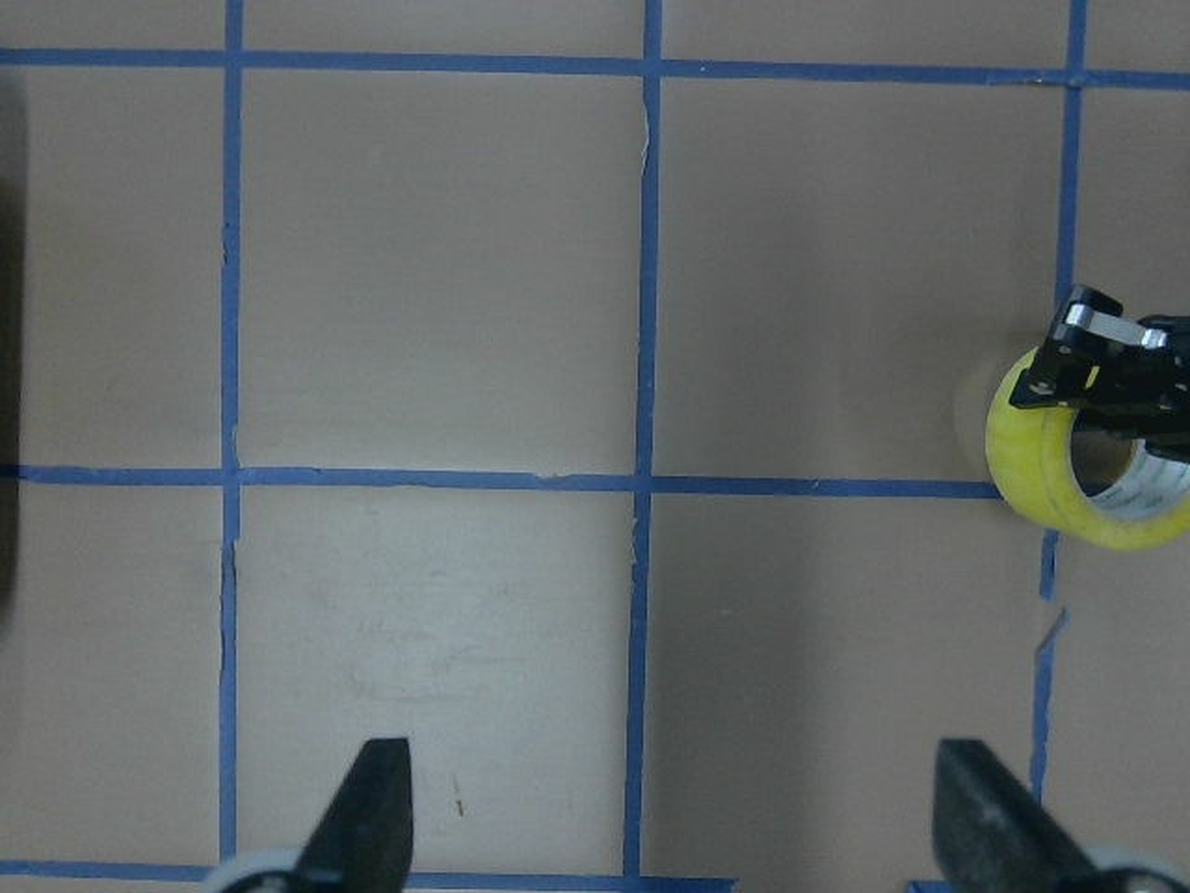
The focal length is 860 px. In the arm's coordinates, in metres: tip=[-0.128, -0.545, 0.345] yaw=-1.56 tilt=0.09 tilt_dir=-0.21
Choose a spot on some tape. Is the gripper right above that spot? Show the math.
Tape: at (1142, 512)
Spot straight below the gripper: (610, 538)
Offset right in the picture: about 0.276 m
Offset up in the picture: about 0.018 m
Picture right, in the arm's axes = (cos(yaw), sin(yaw)) = (cos(-1.56), sin(-1.56)) = (0.011, -1.000)
Picture up, in the arm's axes = (-sin(yaw), cos(yaw)) = (1.000, 0.011)
Move = offset right * picture right + offset up * picture up = 0.276 * (0.011, -1.000) + 0.018 * (1.000, 0.011) = (0.021, -0.276) m
Target = tip + move = (-0.128, -0.545) + (0.021, -0.276) = (-0.107, -0.821) m
Length of the move = sqrt(0.021^2 + (-0.276)^2) = 0.277 m
Lined up (within 0.02 m)? 0.277 >= 0.02, so no
